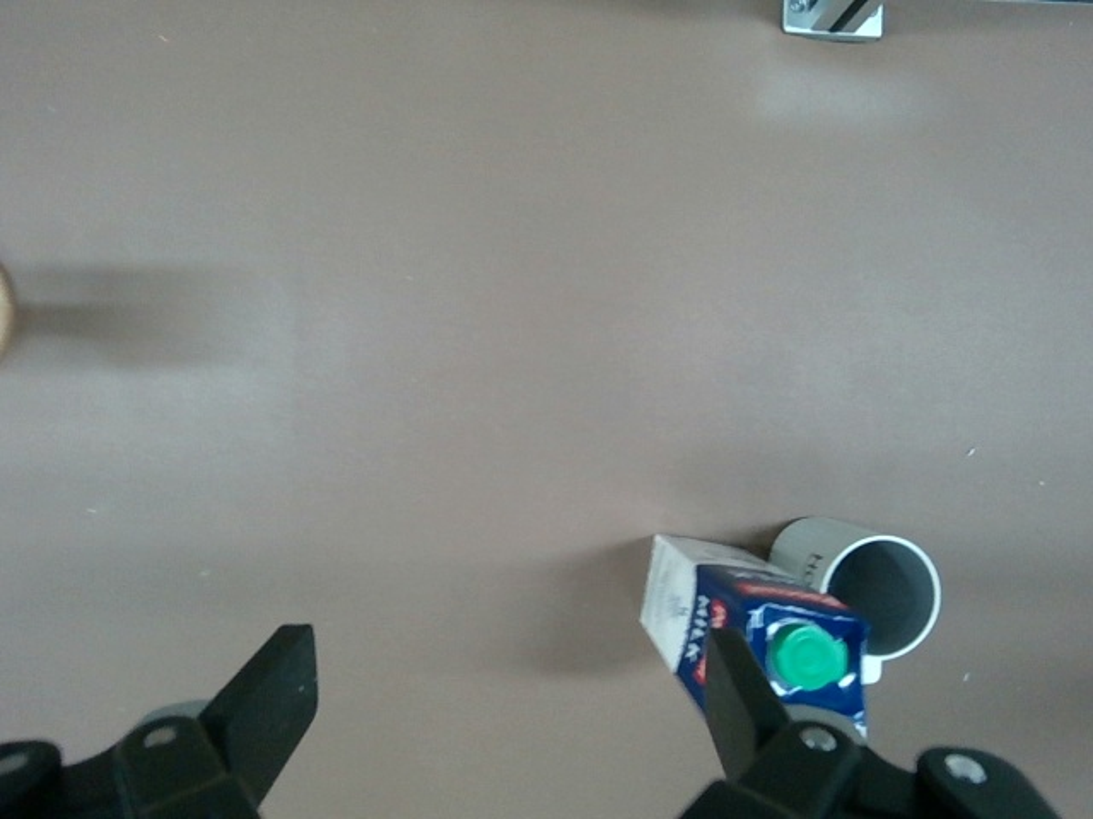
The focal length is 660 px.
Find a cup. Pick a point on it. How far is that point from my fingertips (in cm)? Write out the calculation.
Where the fingertips would meet: at (510, 666), depth ≈ 16.4 cm
Cup: at (878, 572), depth ≈ 49.7 cm
Forward = object depth - fingertip depth = 49.7 - 16.4 = 33.3 cm
Right of the fingertips ≈ 25.7 cm
Down from the fingertips ≈ 5.5 cm
Total distance = √(forward² + right² + down²) = √(33.3² + 25.7² + 5.5²) = 42.4 cm
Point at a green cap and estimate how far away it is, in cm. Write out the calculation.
Location: (810, 657)
Edges: (774, 638), (840, 676)
Span in the image = √((840 - 774)² + (676 - 638)²) = 76 px
Actual span ≈ 3.7 cm
Depth = focal length · actual span / span in the image = 660 · 3.7 / 76 = 32.1 cm
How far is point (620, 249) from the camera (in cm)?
51.9
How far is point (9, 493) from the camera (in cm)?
49.2
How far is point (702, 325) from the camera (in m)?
0.524
